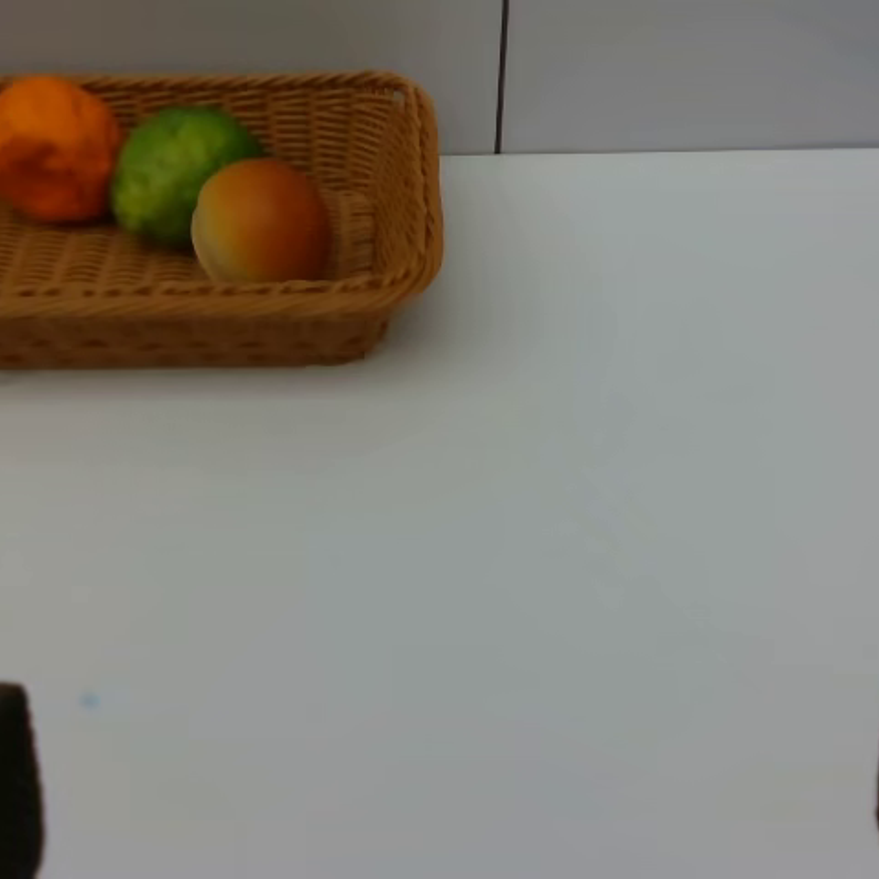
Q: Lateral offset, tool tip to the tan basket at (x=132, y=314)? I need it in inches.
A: Probably 5.1 in left.
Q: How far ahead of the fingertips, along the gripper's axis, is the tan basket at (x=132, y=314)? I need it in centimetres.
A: 37.6 cm more.
